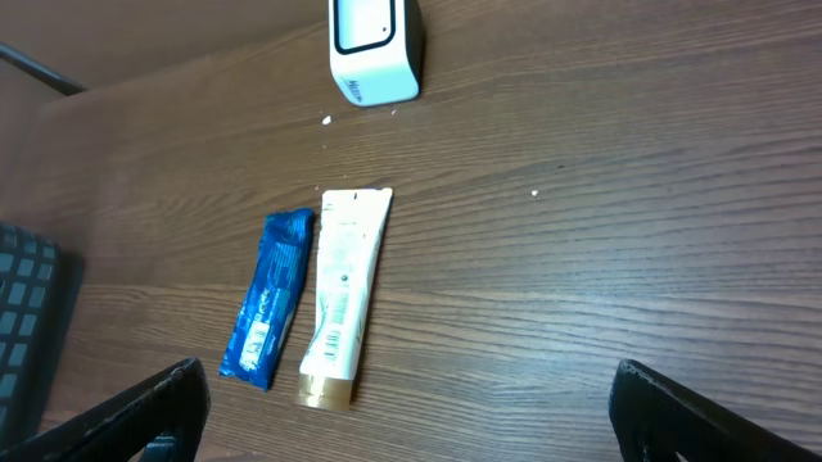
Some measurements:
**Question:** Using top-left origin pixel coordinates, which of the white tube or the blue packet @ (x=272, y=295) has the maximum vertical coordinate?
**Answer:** the blue packet

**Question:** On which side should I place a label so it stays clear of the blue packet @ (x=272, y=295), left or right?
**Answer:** right

